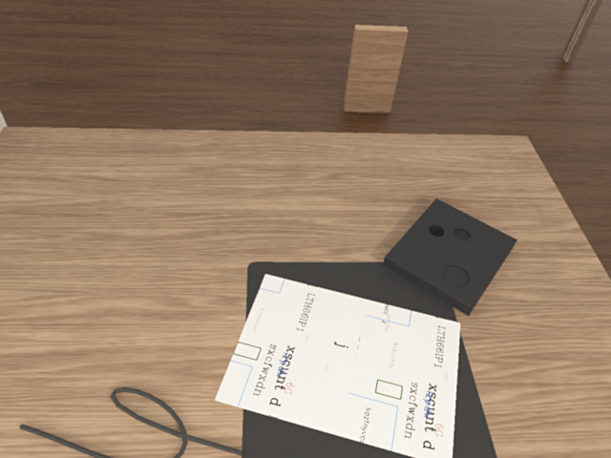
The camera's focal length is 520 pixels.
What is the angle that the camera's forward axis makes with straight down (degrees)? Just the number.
43
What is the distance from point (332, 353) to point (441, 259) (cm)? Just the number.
24
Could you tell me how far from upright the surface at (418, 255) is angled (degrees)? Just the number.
90
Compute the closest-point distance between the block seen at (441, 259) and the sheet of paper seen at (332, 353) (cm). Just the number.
2
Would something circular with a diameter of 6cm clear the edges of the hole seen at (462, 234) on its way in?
no
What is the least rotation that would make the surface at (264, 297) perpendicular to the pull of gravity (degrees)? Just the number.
0
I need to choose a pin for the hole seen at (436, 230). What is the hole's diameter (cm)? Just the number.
3
